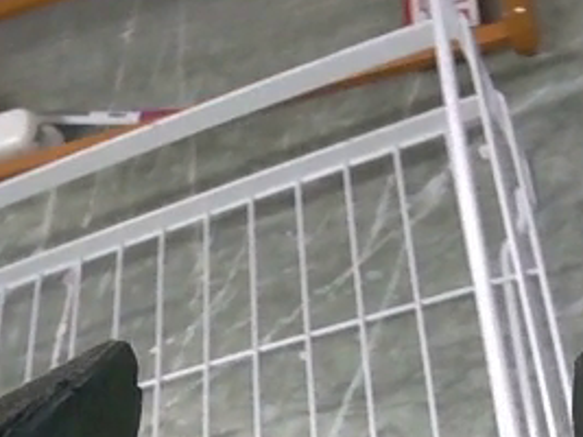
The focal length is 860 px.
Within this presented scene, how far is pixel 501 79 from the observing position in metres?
0.461

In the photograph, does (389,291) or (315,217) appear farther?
(315,217)

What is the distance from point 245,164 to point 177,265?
0.234 feet

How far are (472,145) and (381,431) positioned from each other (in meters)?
0.158

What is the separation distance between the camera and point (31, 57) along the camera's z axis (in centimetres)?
67.5

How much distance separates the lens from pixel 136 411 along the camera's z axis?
149mm

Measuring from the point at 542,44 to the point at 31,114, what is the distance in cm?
32.7

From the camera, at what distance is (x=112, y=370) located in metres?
0.138

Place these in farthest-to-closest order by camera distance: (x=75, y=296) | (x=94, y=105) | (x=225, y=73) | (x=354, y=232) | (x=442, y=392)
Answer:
1. (x=94, y=105)
2. (x=225, y=73)
3. (x=75, y=296)
4. (x=354, y=232)
5. (x=442, y=392)

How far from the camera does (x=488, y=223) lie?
0.420 m

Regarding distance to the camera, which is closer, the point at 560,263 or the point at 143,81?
the point at 560,263

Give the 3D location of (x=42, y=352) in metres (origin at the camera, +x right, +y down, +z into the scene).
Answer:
(-0.145, 0.079, 0.518)

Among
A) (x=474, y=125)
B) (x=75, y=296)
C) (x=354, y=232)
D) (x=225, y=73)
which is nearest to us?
(x=474, y=125)

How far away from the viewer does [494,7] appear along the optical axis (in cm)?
47.6

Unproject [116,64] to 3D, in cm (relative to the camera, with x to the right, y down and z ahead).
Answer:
(-12.1, -10.7, 62.5)

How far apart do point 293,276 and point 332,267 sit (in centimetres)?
2.3

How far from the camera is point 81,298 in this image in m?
0.525

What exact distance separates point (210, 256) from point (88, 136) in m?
0.151

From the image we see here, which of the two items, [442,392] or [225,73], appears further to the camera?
[225,73]

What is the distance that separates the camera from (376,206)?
45.6 cm

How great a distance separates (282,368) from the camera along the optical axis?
1.420 feet

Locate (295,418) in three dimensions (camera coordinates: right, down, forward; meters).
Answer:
(0.003, 0.097, 0.415)

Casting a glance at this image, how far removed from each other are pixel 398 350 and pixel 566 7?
0.214 m
